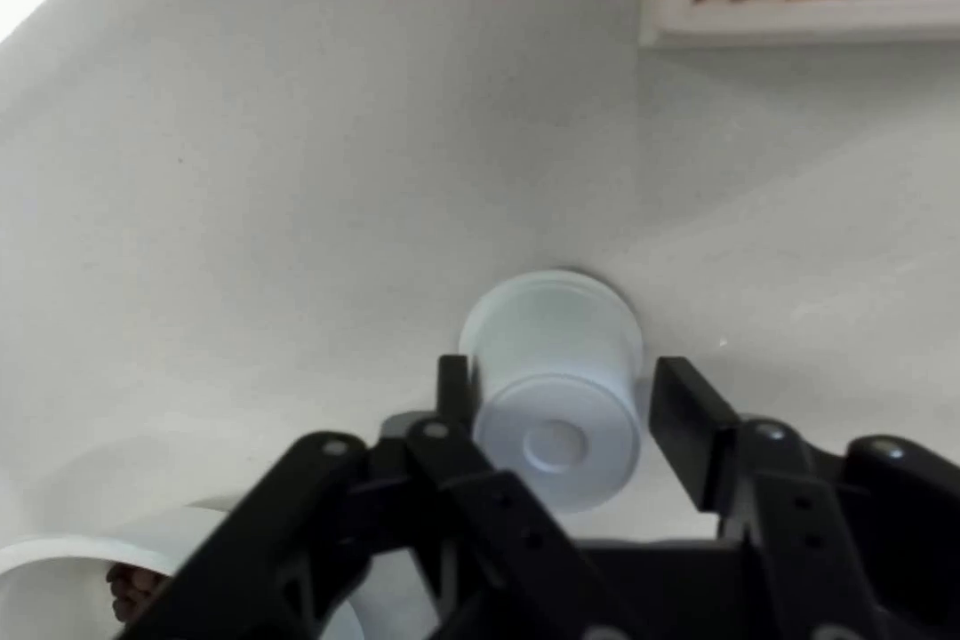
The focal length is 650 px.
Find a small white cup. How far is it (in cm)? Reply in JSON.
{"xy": [556, 445], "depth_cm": 14.0}
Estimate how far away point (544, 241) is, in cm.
17.2
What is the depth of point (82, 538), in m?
0.179
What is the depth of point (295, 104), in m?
0.174
